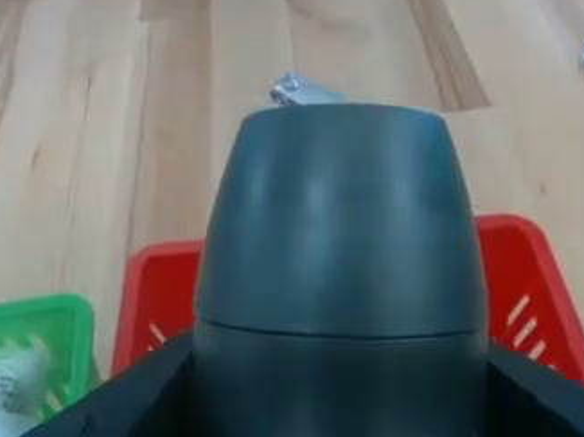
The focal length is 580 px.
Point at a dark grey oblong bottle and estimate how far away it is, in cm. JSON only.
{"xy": [340, 286], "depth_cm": 7.7}
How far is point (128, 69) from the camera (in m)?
0.318
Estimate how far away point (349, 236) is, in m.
0.079
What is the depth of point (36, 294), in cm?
23.4
